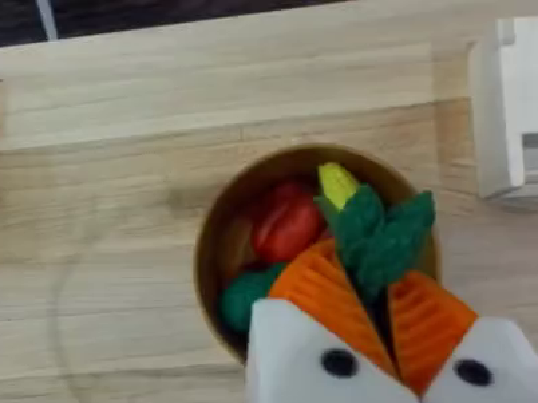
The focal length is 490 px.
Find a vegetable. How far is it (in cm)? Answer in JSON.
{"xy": [289, 222], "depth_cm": 31.0}
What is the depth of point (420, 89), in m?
0.375
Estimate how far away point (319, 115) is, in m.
0.381
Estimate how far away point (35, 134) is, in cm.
40.0
